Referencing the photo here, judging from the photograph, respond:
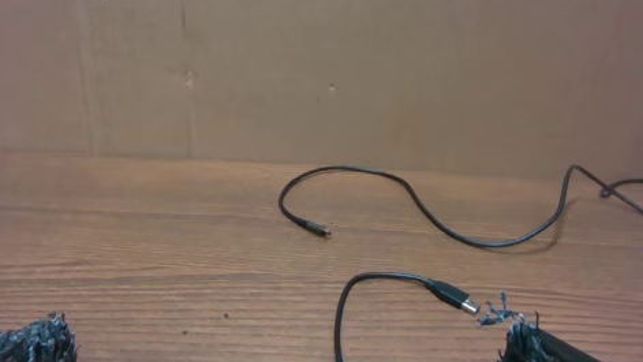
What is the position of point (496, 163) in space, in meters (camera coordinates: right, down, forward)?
(0.244, -0.025, 0.638)

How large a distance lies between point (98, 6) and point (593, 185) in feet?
2.304

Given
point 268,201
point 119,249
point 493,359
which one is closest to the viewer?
point 493,359

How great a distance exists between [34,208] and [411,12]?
506mm

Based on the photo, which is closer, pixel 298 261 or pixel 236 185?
pixel 298 261

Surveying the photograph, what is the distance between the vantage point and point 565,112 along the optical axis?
1.999 feet

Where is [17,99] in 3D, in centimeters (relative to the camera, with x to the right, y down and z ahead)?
(-43.5, -11.7, 59.9)

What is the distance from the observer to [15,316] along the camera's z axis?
0.334m

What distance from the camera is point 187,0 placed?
1.802 feet

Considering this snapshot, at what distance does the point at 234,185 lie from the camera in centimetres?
56.7

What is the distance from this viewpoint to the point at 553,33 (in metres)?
0.568

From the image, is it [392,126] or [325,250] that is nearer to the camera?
[325,250]

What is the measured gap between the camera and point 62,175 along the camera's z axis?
56.3 centimetres

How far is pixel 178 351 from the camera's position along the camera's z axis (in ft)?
1.038

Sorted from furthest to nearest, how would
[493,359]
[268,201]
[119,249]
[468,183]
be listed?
[468,183] > [268,201] > [119,249] > [493,359]

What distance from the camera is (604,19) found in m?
0.561

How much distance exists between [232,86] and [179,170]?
5.32 inches

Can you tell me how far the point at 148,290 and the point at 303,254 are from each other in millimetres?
149

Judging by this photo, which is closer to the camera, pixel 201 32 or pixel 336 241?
pixel 336 241

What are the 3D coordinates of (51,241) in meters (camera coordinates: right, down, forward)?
(-0.274, 0.061, 0.428)

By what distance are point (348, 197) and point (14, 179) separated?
431mm

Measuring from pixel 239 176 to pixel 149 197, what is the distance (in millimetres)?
121

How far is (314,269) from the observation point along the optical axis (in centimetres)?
41.8
